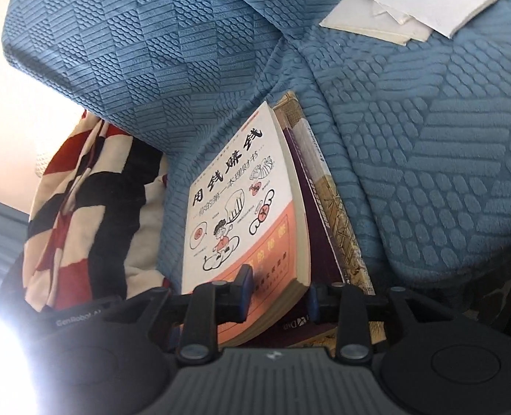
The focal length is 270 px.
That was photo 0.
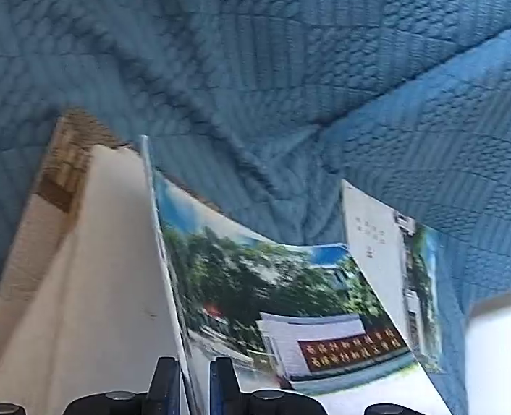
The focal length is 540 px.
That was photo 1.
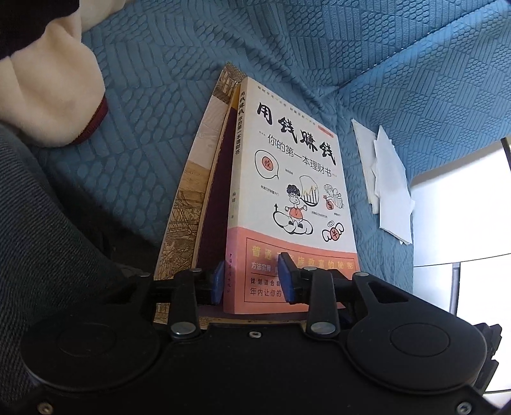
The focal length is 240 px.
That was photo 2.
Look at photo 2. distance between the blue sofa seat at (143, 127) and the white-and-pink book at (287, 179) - 13 centimeters.
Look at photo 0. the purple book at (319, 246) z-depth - 19 centimeters.
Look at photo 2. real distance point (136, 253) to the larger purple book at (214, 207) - 7 centimeters.
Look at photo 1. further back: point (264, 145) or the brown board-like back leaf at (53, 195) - Point (264, 145).
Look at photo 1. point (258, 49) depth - 42 centimeters.
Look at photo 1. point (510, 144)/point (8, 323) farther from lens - Point (510, 144).
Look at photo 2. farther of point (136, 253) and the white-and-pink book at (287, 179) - The white-and-pink book at (287, 179).
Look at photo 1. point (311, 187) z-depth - 46 centimeters.
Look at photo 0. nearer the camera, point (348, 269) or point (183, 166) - Point (348, 269).
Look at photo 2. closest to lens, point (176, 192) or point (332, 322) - Point (332, 322).
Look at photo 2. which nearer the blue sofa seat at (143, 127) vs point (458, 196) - The blue sofa seat at (143, 127).
